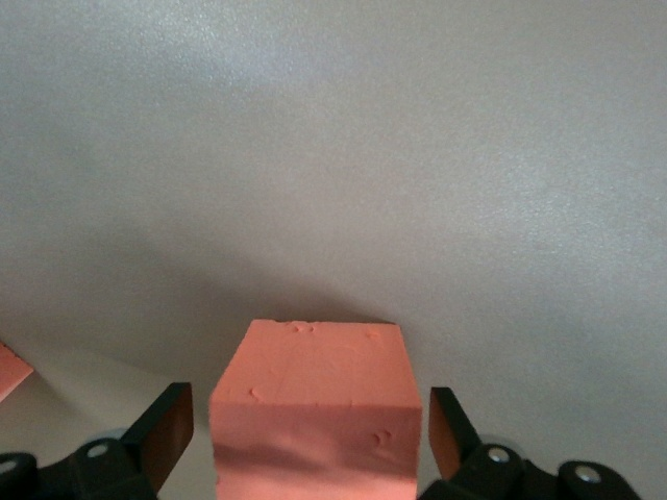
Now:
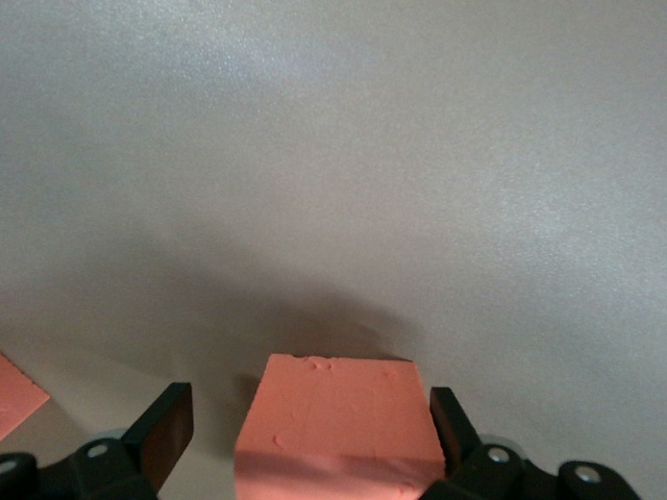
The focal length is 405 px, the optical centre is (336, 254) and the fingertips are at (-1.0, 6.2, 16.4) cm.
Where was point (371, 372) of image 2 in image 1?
[353, 333]
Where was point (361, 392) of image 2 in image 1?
[341, 350]
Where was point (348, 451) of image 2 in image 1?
[325, 401]
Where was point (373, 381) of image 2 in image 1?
[355, 341]
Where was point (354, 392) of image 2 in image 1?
[335, 350]
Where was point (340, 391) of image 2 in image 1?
[320, 350]
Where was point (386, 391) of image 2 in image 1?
[367, 349]
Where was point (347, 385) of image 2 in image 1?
[328, 345]
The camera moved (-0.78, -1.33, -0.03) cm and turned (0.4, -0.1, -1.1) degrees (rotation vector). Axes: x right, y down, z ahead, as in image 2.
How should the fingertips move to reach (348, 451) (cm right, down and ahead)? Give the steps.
Match in image 1: (325, 401)
Lens distortion: small
Corrected for the turn = (325, 401) rotated by (-0.4, 0.1, 1.1) degrees = (323, 404)
Shift in y = 404 - 451 = -47 px
Pixels from centre = 404 - 254 = 150 px
Depth = (focal length * move down - pixels from centre * move ahead) / shift = (405 * (-1.33) - 150 * (-0.03)) / (-47) = (-538.65 - (-4.5)) / (-47) = -534.15 / (-47) = 11.4 cm
Right of the camera = (x - centre x) * depth / focal length = (348 - 336) * 11.4 / 405 = 0.3 cm
Down from the camera = (y - centre y) * depth / focal length = (451 - 254) * 11.4 / 405 = 5.5 cm
From the fingertips = (right, down, depth) - fingertips = (0.3, 5.5, 11.4) - (-1.0, 6.2, 16.4) = (1.3, -0.7, -5.0) cm
Between the fingers? maybe
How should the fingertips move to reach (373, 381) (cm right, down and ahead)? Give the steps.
Match in image 1: (355, 341)
Lens distortion: small
Corrected for the turn = (355, 341) rotated by (-0.4, 0.1, 1.1) degrees = (354, 344)
Shift in y = 344 - 381 = -37 px
Pixels from centre = 344 - 254 = 90 px
Depth = (focal length * move down - pixels from centre * move ahead) / shift = (405 * (-1.33) - 90 * (-0.03)) / (-37) = (-538.65 - (-2.7)) / (-37) = -535.95 / (-37) = 14.5 cm
Right of the camera = (x - centre x) * depth / focal length = (373 - 336) * 14.5 / 405 = 1.3 cm
Down from the camera = (y - centre y) * depth / focal length = (381 - 254) * 14.5 / 405 = 4.5 cm
From the fingertips = (right, down, depth) - fingertips = (1.3, 4.5, 14.5) - (-1.0, 6.2, 16.4) = (2.3, -1.7, -1.9) cm
Between the fingers? maybe
